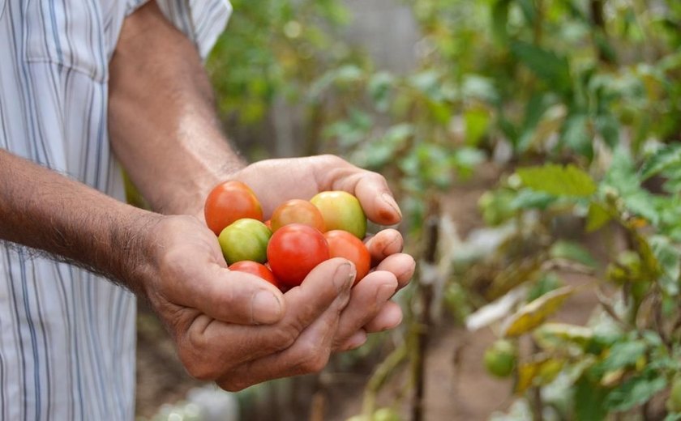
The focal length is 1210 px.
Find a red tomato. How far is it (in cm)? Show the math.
Position in the image: (296, 253)
Opposite edges: (275, 276), (316, 229)
Span in pixels = √((316 − 275)² + (276 − 229)²) = 62 px
True span ≈ 4.0 cm
Distance from the camera = focal length × true span / span in pixels = 1210 × 4.0 / 62 = 78.1 cm
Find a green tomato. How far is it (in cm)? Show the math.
Position in the image: (341, 212)
Opposite edges: (316, 194), (366, 230)
Span in pixels = √((366 − 316)² + (230 − 194)²) = 62 px
True span ≈ 4.3 cm
Distance from the camera = focal length × true span / span in pixels = 1210 × 4.3 / 62 = 83.9 cm
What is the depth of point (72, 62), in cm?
85.7
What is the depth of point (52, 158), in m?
0.845
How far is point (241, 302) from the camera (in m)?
0.693
